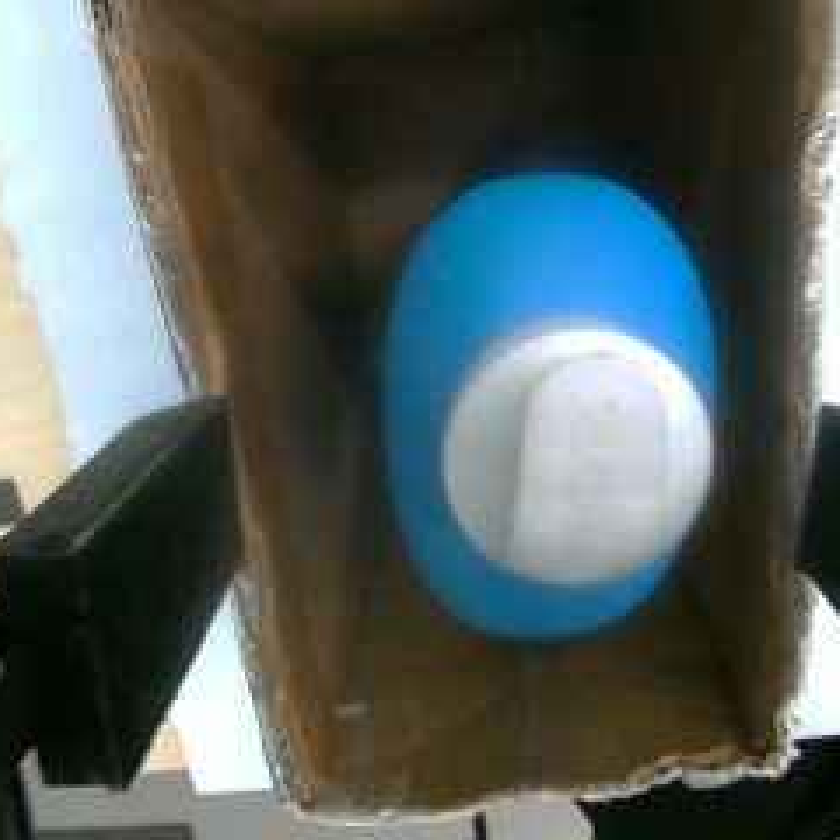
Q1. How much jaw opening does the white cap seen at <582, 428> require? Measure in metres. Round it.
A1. 0.03

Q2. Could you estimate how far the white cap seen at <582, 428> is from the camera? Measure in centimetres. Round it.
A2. 8

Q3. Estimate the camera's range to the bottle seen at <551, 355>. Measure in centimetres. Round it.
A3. 8

